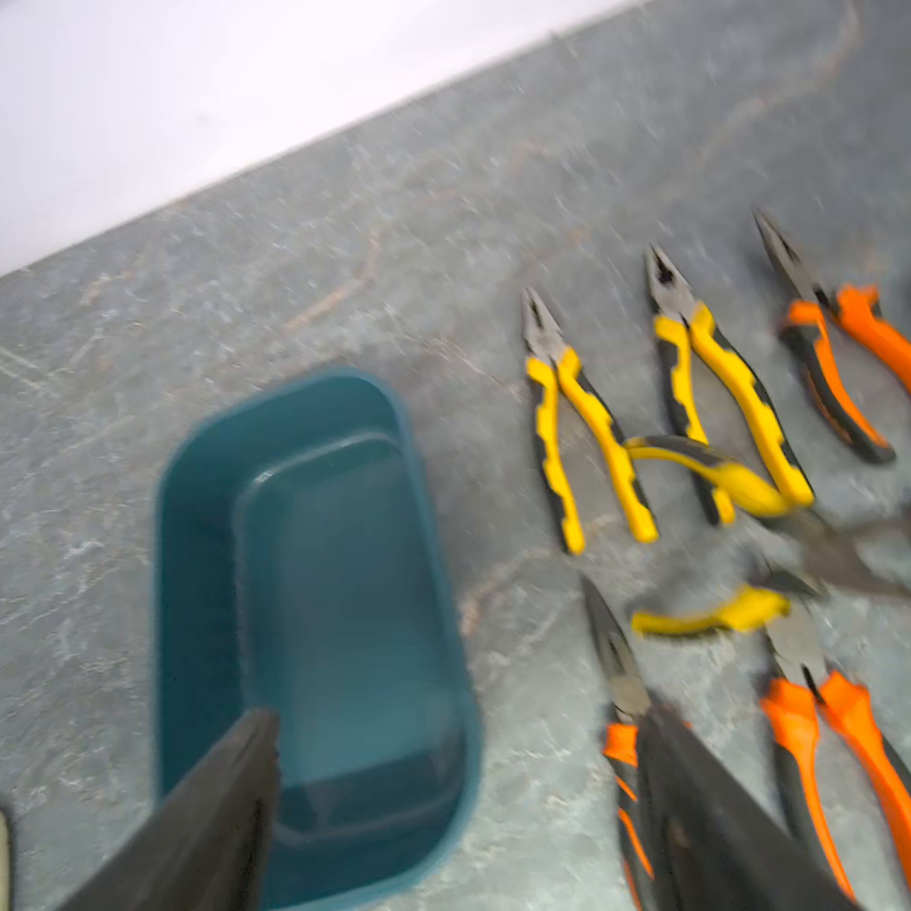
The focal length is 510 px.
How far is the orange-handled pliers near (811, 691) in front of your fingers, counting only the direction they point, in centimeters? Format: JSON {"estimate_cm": 10.5}
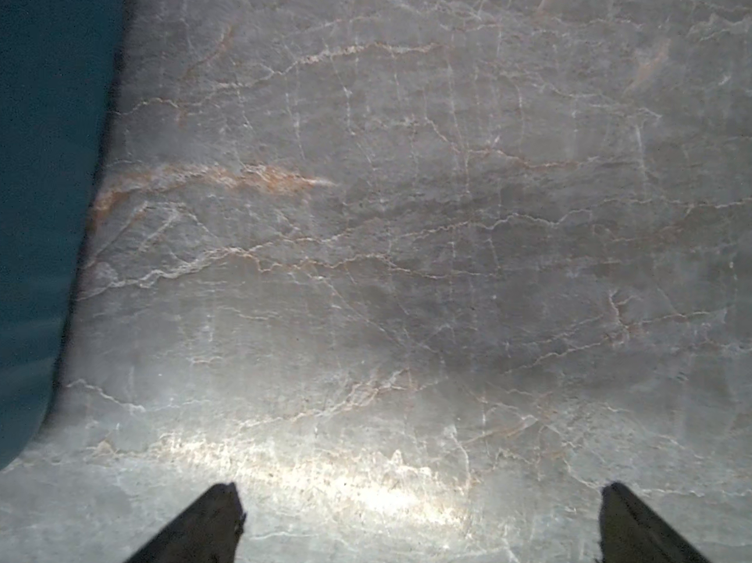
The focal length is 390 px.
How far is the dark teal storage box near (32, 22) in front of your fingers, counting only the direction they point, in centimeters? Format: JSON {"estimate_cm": 7.5}
